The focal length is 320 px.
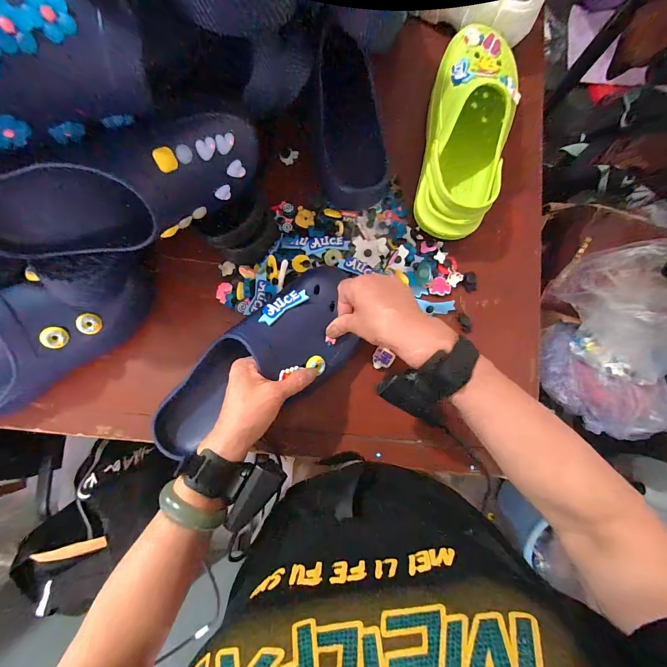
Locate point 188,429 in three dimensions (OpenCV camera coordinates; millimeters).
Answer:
(-176, 116, 387)

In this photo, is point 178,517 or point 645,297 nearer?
point 178,517

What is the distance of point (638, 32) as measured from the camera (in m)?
0.794

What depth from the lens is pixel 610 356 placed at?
728mm

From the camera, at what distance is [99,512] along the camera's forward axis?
0.644 meters

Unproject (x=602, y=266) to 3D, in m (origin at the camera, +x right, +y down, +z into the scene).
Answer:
(0.574, -0.145, 0.686)

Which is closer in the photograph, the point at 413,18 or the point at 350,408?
the point at 350,408

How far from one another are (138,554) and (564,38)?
75.36 inches

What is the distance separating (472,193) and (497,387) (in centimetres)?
29.4

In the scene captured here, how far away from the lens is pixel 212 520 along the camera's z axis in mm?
307

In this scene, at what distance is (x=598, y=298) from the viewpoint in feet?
2.250

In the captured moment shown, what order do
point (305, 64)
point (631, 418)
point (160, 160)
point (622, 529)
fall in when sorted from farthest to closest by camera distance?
point (631, 418) → point (305, 64) → point (160, 160) → point (622, 529)

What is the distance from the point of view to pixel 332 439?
41.8 cm

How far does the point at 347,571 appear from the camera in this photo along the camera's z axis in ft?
0.709

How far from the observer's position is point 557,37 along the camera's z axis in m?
1.230

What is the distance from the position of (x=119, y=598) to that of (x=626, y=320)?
927 mm

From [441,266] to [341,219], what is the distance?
15.0 centimetres

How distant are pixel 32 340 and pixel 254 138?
335 mm

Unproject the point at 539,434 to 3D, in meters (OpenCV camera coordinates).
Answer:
(0.160, 0.078, 0.248)

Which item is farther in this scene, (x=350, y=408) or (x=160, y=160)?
(x=350, y=408)

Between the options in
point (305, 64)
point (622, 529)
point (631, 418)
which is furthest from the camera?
point (631, 418)

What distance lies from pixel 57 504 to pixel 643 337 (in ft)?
4.462

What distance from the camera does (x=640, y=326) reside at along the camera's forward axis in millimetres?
661
